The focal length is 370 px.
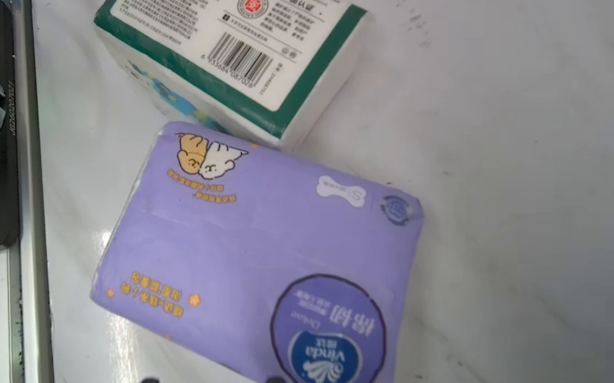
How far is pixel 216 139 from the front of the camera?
0.598ft

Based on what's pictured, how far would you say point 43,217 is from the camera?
0.699 feet

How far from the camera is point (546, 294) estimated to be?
0.235 m

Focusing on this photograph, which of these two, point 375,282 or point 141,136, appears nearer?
point 375,282

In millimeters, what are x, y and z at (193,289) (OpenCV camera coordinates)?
(-50, 41, 154)

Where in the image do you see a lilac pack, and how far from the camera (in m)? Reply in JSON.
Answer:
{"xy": [259, 254], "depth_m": 0.162}

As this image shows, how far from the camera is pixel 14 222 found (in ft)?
0.662

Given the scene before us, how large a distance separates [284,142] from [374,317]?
0.086 meters

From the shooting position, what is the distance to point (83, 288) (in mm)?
201

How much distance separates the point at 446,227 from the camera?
0.787 feet

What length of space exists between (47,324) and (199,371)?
10.0cm

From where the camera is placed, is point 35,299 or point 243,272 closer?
point 243,272

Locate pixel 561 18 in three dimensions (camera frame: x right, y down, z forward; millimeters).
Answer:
(158, -105, 291)

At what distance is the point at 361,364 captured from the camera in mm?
154

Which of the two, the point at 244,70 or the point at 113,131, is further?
the point at 113,131

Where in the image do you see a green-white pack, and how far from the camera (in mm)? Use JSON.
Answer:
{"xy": [232, 28], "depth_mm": 197}

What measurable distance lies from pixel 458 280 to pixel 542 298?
4.1 cm

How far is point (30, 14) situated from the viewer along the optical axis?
0.853 feet

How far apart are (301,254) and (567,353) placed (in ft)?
0.503
